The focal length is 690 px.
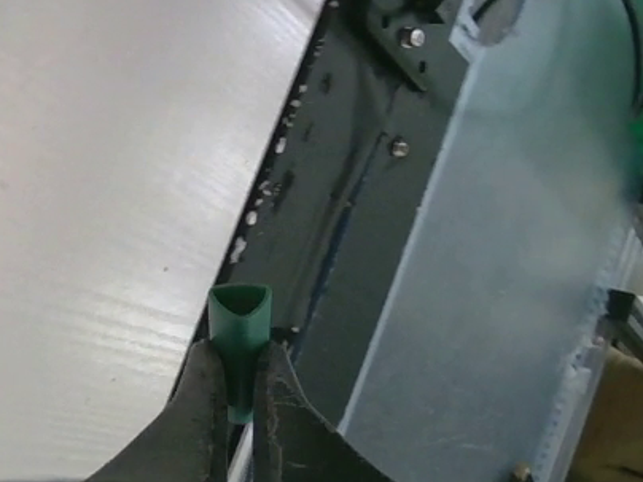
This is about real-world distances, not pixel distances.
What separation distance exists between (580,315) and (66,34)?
55.4cm

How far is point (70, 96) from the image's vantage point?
214 millimetres

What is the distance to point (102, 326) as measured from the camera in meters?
0.240

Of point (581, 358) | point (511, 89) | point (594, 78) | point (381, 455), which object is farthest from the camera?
point (581, 358)

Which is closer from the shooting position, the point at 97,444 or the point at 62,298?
the point at 62,298

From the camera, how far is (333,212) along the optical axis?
1.082ft

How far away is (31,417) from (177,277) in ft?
0.246

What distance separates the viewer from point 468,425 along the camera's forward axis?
504 millimetres

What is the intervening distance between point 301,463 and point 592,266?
61.5cm

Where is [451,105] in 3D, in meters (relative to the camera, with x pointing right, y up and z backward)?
(0.070, 0.074, -0.390)

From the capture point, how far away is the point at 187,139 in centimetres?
25.5

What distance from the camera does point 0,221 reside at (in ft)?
0.664

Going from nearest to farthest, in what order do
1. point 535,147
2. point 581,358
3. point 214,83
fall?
point 214,83 → point 535,147 → point 581,358

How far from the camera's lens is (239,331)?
133mm

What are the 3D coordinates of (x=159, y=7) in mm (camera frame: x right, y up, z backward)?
(-56, 81, -235)

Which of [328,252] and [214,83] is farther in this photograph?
[328,252]

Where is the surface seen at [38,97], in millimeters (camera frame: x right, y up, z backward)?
(-88, 44, -206)

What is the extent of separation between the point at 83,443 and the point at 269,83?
0.160 metres

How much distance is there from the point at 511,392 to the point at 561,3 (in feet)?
0.942

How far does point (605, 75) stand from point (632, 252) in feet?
0.775

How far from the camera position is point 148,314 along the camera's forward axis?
10.07 inches

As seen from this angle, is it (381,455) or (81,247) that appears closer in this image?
(81,247)

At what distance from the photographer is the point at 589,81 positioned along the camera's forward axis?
21.66 inches
